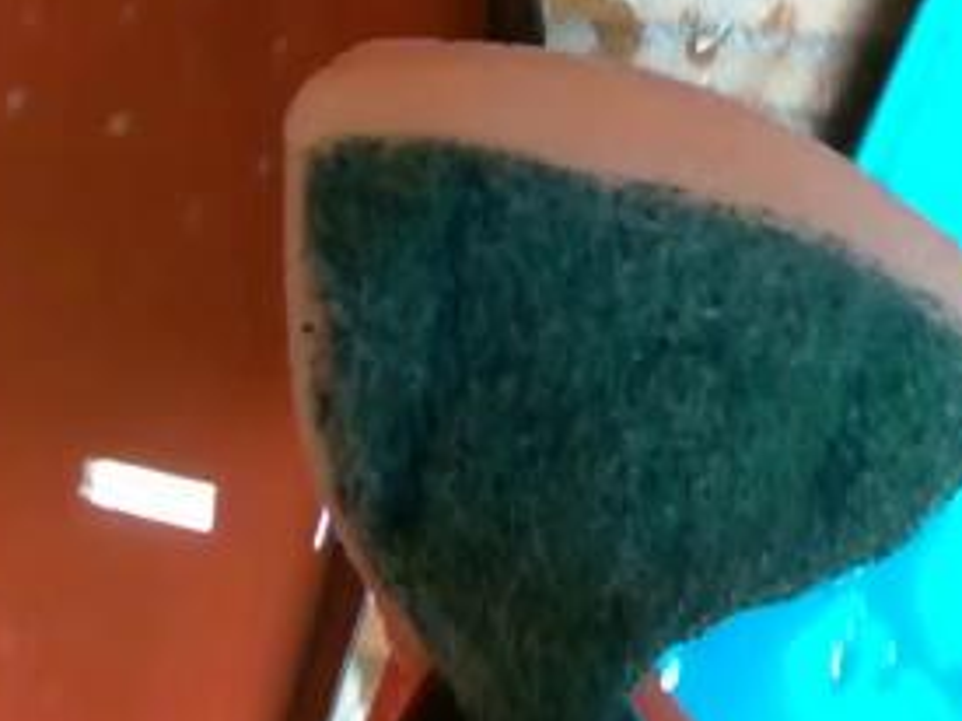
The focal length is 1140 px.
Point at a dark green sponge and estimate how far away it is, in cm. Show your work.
Location: (662, 411)
Edges: (423, 142), (769, 600)
Size in pixels = sqrt((769 - 423)^2 + (600 - 142)^2) = 574 px
Real size ≈ 3.8 cm
Depth = focal length * real size / size in pixels = 1140 * 3.8 / 574 = 7.5 cm
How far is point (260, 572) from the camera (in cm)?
25.4
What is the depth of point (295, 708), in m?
0.270
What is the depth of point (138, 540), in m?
0.250
